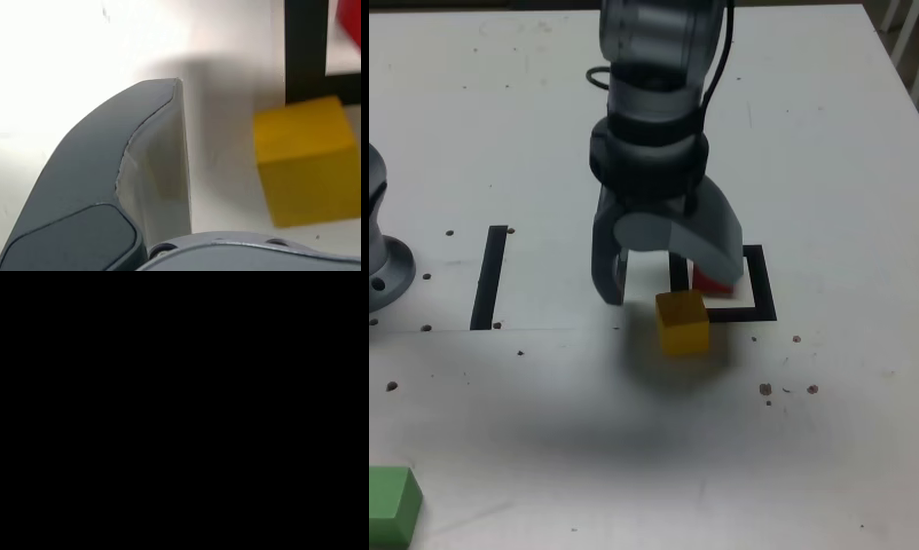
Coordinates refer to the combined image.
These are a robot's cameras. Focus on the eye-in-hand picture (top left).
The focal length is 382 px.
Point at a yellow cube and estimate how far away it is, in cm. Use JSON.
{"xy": [307, 161], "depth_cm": 15.3}
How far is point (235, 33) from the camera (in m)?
0.168
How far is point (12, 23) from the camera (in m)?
0.177
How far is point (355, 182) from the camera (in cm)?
15.6
